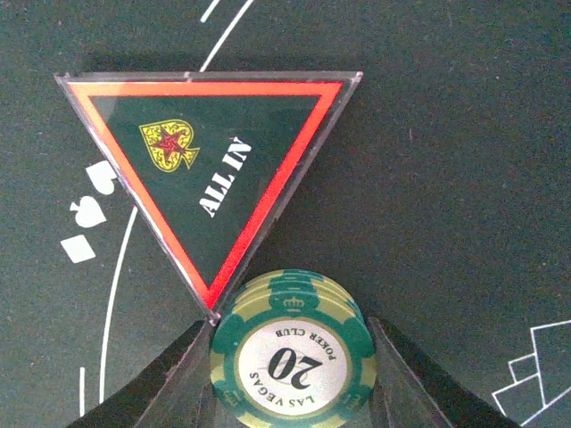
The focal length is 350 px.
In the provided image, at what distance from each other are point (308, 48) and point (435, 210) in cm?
5.1

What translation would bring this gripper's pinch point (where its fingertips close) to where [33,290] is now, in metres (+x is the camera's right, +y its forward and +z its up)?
(-0.072, 0.001, 0.012)

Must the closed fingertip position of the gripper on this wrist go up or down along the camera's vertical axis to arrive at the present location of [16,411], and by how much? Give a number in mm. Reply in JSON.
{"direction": "down", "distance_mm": 25}

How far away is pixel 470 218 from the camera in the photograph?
0.089m

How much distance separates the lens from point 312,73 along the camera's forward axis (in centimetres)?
7.6

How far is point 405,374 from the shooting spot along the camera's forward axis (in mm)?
66

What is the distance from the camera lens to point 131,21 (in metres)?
0.084

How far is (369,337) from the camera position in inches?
3.14

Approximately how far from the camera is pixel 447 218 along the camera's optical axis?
3.51 inches

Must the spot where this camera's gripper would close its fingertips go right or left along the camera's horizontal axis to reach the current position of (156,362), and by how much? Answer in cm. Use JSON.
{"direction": "left", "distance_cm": 2.7}

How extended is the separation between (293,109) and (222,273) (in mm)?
41

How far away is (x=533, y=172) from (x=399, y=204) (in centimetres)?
3.4

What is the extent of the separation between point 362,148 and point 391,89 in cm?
1.6

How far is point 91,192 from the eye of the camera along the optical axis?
9.1cm

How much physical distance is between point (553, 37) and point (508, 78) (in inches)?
0.51

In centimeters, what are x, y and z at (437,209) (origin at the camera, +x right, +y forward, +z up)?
(4.0, 8.9, 0.1)

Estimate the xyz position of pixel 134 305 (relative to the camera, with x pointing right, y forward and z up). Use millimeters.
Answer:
(-41, 96, -25)

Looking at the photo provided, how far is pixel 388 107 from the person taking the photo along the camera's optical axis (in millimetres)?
85

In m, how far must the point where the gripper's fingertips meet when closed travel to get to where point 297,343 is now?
0.016

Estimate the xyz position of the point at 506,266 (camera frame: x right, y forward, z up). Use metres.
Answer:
(0.059, 0.091, -0.013)

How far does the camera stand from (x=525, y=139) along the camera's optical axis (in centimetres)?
8.5
